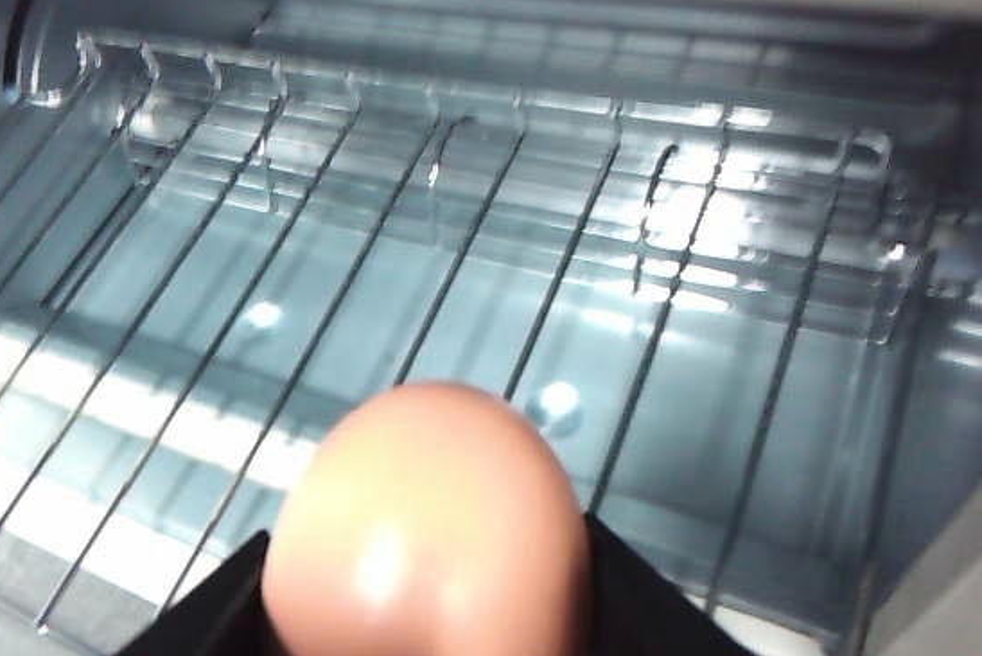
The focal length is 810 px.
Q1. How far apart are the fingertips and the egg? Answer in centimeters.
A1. Approx. 3.7 centimetres.

